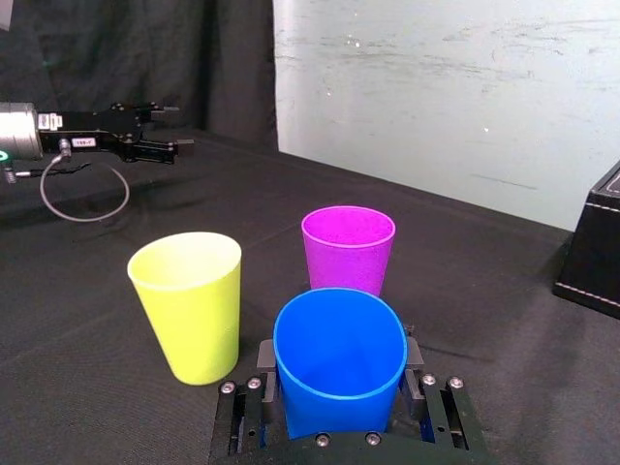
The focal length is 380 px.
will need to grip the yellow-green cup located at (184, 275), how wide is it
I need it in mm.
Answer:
Roughly 52 mm.
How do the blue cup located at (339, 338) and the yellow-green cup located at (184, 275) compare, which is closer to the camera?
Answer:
The blue cup.
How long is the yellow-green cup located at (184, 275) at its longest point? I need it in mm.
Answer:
Roughly 94 mm.
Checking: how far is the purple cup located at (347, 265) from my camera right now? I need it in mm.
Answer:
Roughly 245 mm.
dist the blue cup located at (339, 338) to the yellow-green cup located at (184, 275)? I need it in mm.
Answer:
Roughly 117 mm.
